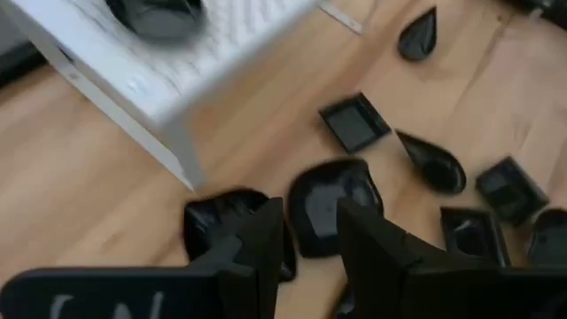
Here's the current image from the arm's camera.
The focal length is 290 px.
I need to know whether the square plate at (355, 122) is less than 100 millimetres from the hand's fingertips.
Nope.
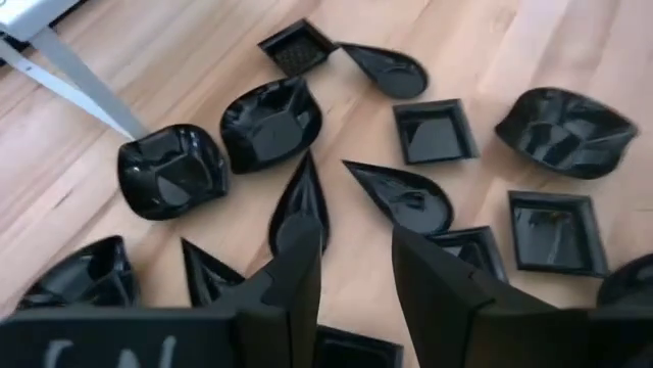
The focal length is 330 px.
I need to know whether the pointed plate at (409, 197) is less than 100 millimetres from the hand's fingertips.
Nope.
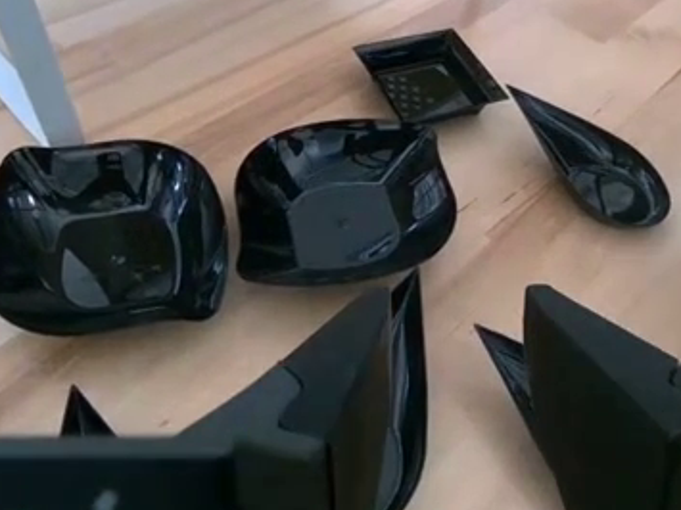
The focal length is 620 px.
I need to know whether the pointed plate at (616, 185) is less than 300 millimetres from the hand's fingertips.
Yep.
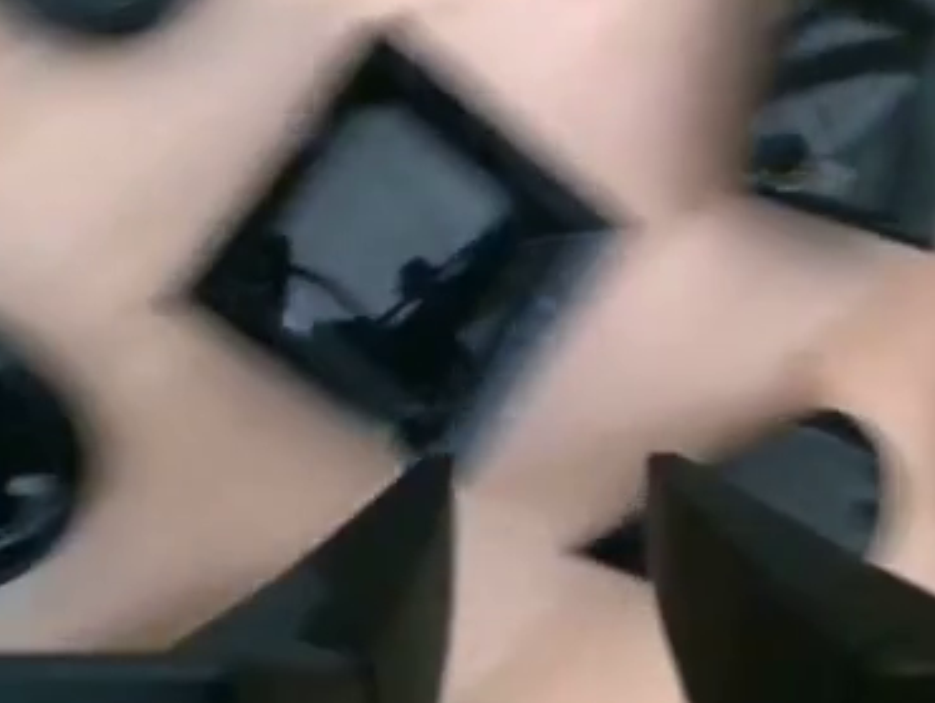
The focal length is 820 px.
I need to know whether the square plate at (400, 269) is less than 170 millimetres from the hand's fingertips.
Yep.
